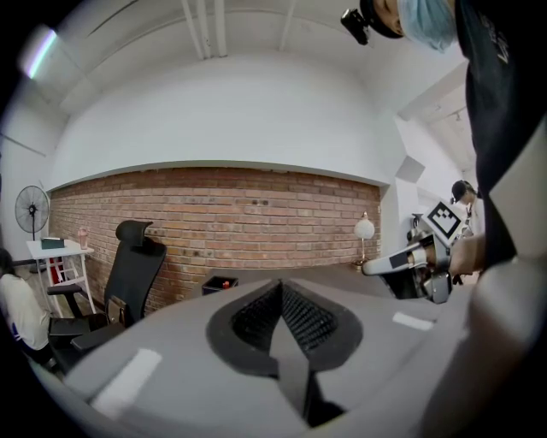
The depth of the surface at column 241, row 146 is 71.2 cm.
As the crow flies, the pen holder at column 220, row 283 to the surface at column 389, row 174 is 142.5 cm.
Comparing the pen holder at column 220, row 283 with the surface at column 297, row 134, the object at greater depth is the surface at column 297, row 134.
